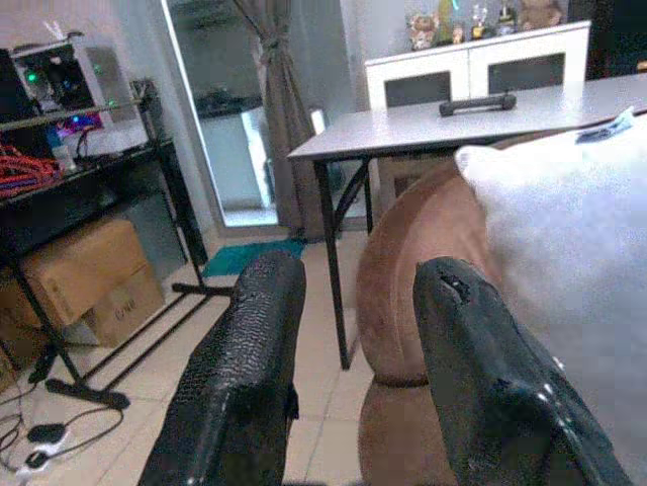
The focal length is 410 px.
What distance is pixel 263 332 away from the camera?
0.065m

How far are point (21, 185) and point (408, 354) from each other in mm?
1134

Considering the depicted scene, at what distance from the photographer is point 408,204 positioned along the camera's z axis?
2.454ft

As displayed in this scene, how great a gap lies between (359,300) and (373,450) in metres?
0.231

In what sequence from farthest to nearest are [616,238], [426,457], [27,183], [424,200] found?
[27,183]
[424,200]
[426,457]
[616,238]

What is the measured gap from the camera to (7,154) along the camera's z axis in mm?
1122

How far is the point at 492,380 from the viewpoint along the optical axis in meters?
0.062

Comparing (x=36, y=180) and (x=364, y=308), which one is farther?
(x=36, y=180)

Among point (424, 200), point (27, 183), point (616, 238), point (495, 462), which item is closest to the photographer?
point (495, 462)

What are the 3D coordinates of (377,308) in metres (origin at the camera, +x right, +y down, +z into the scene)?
(0.078, 0.106, 0.674)

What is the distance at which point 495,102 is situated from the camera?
109.2 centimetres

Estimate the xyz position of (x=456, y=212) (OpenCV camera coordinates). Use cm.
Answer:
(22.4, -5.5, 73.0)

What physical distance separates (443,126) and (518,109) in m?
0.218

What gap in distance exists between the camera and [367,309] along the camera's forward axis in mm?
685

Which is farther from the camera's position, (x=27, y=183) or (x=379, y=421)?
(x=27, y=183)

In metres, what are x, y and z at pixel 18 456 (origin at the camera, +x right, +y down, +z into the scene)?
(-0.893, 0.608, 1.172)

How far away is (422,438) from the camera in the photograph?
0.607m

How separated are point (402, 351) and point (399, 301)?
86mm

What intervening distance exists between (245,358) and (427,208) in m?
0.696

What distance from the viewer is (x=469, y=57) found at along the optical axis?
1.381 metres

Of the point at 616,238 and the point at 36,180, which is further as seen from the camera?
the point at 36,180

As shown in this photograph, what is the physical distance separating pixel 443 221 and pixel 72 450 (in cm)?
121.2

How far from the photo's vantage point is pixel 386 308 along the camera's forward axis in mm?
669
